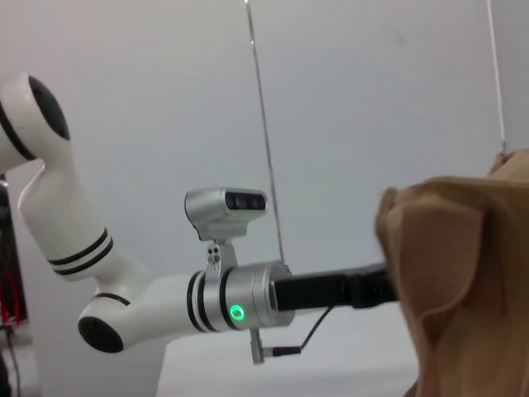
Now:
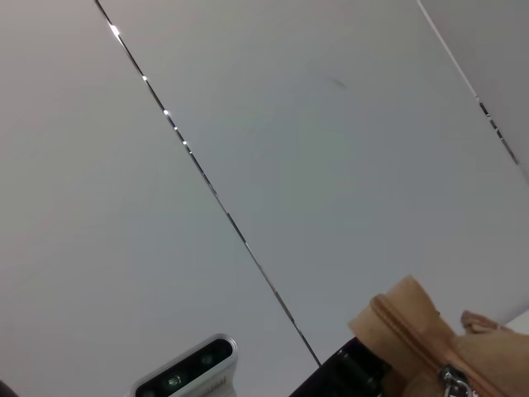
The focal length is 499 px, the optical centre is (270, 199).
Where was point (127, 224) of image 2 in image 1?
[174, 80]
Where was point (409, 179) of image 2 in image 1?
[416, 149]
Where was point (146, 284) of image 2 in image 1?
[169, 138]
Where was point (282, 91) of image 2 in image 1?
[347, 29]
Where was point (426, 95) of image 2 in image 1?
[458, 88]
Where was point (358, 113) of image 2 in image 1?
[399, 77]
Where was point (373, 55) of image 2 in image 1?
[431, 34]
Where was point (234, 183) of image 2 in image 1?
[276, 87]
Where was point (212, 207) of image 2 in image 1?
[250, 98]
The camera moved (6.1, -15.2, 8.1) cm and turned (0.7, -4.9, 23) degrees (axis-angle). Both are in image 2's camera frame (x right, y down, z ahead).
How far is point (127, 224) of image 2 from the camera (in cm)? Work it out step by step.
Match in image 1: (174, 80)
Lens distortion: small
Without the rotation = (174, 80) rotated by (-0.7, 4.9, -23) degrees = (180, 126)
Parallax in y = 126 − 224 = -98 px
Pixels from centre = 126 − 199 = -73 px
Depth = (focal length × move down − pixels from centre × move ahead) / parallax = (499 × (-15.2) − (-73) × 8.1) / (-98) = (-7584.8 − (-591.3)) / (-98) = -6993.5 / (-98) = 71.4 cm
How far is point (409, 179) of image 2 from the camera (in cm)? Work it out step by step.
Match in image 1: (416, 149)
Lens distortion: small
Without the rotation = (416, 149) rotated by (-0.7, 4.9, -23) degrees = (431, 91)
Parallax in y = 91 − 179 = -88 px
Pixels from centre = 91 − 199 = -108 px
Depth = (focal length × move down − pixels from centre × move ahead) / parallax = (499 × (-15.2) − (-108) × 8.1) / (-88) = (-7584.8 − (-874.8)) / (-88) = -6710 / (-88) = 76.2 cm
